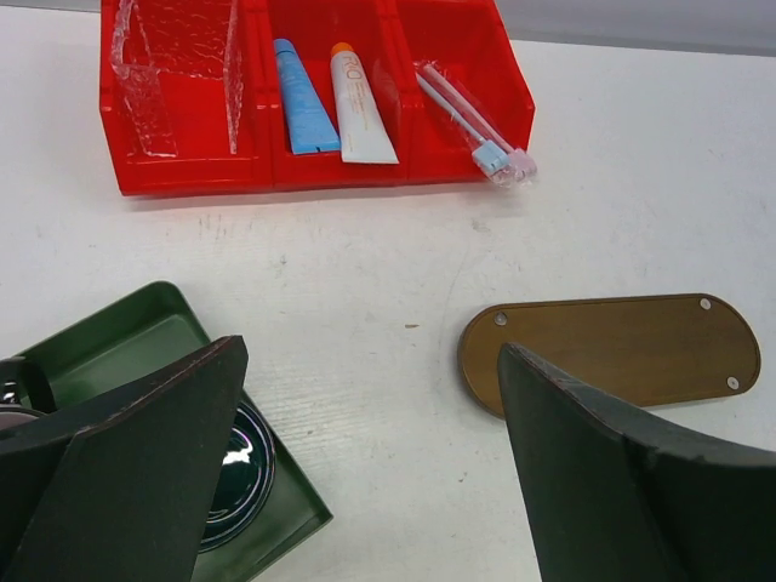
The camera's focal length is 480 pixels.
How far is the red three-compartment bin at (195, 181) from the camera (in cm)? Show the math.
Actual size ≈ 35.9 cm
Edge pixels: (100, 98), (531, 98)
Apparent size = 531 - 100 = 431 px
Depth = focal length · actual size / apparent size = 480 · 35.9 / 431 = 40.0 cm
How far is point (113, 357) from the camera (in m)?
0.354
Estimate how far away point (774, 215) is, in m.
0.571
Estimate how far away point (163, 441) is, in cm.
9.8
